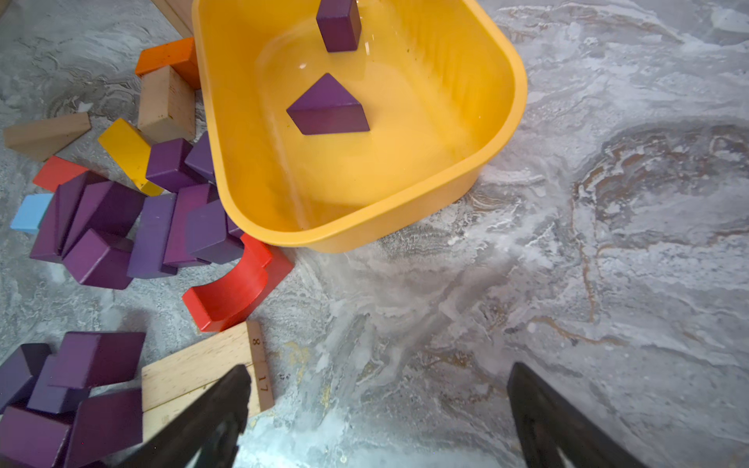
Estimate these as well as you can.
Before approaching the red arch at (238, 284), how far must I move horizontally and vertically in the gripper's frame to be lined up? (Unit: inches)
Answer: Move the gripper 3.7 inches to the left and 0.9 inches down.
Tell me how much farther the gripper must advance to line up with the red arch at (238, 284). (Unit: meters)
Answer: Looks like 0.081 meters.
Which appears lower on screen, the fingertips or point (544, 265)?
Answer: In the photo, the fingertips appear lower than point (544, 265).
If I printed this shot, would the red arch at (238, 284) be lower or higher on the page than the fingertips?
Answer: The red arch at (238, 284) is higher in the shot.
